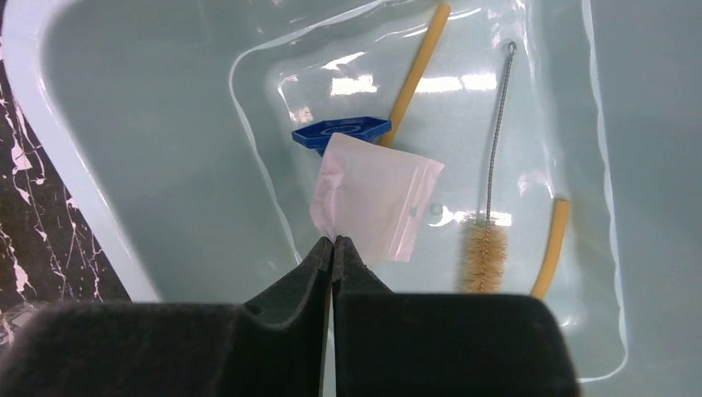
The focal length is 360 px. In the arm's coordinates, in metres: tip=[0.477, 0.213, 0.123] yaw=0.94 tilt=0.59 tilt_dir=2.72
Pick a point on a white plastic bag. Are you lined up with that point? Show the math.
White plastic bag: at (376, 181)
Going straight down, the gripper lands at: (357, 185)
Gap right in the image ≈ 0.017 m
Gap up in the image ≈ 0.021 m
Image right, in the arm's axes = (cos(yaw), sin(yaw)) = (cos(0.94), sin(0.94)) = (0.590, 0.808)
Image up, in the arm's axes = (-sin(yaw), cos(yaw)) = (-0.808, 0.590)
Move = gap right × image right + gap up × image up = 0.017 × (0.590, 0.808) + 0.021 × (-0.808, 0.590) = (-0.007, 0.026) m
Target = tip + move = (0.477, 0.213) + (-0.007, 0.026) = (0.470, 0.239) m
Length of the move = √((-0.007)² + 0.026²) = 0.027 m
Lined up (within 0.02 m)? 0.027 ≥ 0.02, so no
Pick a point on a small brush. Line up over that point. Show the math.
Small brush: at (486, 237)
Going straight down, the gripper lands at: (357, 185)
Gap right in the image ≈ 0.088 m
Gap up in the image ≈ -0.035 m
Image right, in the arm's axes = (cos(yaw), sin(yaw)) = (cos(0.94), sin(0.94)) = (0.590, 0.808)
Image up, in the arm's axes = (-sin(yaw), cos(yaw)) = (-0.808, 0.590)
Move = gap right × image right + gap up × image up = 0.088 × (0.590, 0.808) + (-0.035) × (-0.808, 0.590) = (0.080, 0.050) m
Target = tip + move = (0.477, 0.213) + (0.080, 0.050) = (0.557, 0.263) m
Length of the move = √(0.080² + 0.050²) = 0.094 m
Lined up to begin with (within 0.02 m)? 0.094 ≥ 0.02, so no
